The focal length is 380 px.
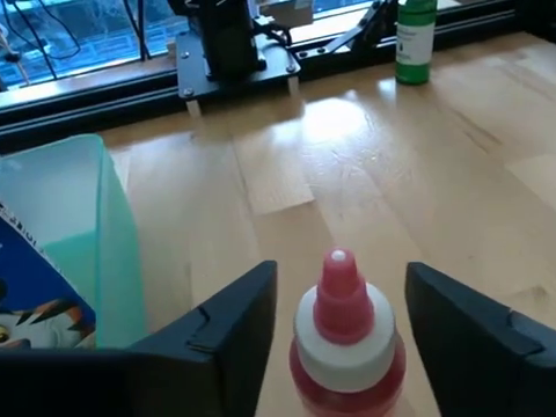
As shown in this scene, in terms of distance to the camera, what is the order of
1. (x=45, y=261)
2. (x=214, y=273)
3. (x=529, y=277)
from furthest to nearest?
1. (x=214, y=273)
2. (x=529, y=277)
3. (x=45, y=261)

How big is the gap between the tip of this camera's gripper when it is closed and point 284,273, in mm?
123

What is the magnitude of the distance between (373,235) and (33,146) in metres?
0.36

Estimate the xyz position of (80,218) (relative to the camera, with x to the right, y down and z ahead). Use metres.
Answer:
(-0.139, 0.007, 0.275)

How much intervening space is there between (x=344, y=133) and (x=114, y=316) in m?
0.24

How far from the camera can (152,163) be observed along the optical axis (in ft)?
1.13

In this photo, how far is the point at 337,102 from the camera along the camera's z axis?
1.226 ft

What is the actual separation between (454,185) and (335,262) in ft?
0.70

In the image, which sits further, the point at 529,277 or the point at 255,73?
the point at 255,73

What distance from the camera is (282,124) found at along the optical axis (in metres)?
0.36

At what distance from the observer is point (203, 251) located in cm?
25.4

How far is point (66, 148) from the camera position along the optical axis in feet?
0.84

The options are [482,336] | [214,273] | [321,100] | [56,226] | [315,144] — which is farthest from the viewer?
[321,100]

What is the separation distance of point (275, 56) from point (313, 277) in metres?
0.29

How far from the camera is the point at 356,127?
0.33m

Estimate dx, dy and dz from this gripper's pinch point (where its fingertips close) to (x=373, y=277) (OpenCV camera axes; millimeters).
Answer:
(38, 20, 107)

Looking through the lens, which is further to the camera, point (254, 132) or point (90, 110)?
point (90, 110)

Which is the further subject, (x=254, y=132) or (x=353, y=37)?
(x=353, y=37)

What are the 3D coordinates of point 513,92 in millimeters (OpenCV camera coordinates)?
(224, -111, 339)

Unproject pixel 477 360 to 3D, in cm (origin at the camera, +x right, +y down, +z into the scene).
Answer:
(3.7, 2.8, 6.6)

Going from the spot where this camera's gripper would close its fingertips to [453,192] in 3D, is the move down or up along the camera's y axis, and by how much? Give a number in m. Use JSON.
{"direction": "up", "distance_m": 0.031}

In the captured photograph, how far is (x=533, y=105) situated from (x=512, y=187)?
0.12 metres

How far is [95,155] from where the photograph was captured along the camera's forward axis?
0.26m

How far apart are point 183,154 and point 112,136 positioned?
0.321 ft

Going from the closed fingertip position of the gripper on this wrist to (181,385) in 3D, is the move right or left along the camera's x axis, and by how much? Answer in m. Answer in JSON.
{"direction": "left", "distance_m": 0.030}

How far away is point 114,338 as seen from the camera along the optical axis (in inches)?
6.11

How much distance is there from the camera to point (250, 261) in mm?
241
